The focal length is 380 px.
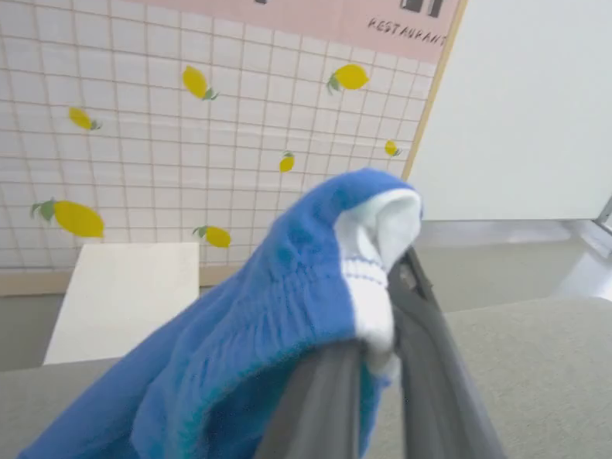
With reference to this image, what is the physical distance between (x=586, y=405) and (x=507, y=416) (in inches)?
4.70

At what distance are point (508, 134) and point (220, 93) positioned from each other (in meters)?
0.906

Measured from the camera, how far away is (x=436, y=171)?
1.158 metres

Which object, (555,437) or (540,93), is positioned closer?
(555,437)

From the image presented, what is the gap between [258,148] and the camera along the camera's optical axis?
791 millimetres

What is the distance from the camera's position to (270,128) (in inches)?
30.36

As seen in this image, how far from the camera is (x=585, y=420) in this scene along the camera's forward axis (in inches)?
15.78

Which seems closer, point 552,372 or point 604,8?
point 552,372

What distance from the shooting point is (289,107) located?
29.66 inches

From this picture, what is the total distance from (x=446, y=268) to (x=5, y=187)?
44.86 inches

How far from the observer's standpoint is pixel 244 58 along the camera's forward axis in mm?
683

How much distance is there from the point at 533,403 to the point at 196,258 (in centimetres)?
68.6

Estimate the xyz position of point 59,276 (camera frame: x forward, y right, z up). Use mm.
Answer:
(878, -517, -99)

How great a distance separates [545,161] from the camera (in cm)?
124.7

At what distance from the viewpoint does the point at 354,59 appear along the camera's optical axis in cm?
72.2

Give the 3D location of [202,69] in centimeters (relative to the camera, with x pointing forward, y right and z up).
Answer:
(68.1, -17.8, 27.8)

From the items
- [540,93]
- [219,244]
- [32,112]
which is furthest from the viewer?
[540,93]

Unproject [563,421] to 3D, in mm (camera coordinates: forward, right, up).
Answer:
(397, 291, -220)

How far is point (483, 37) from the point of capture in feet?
3.039

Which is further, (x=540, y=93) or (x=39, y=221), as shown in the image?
(x=540, y=93)

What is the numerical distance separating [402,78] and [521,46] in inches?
18.92

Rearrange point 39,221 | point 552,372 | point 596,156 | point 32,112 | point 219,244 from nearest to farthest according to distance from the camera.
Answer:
1. point 552,372
2. point 32,112
3. point 39,221
4. point 219,244
5. point 596,156

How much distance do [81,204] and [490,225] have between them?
1.400 m
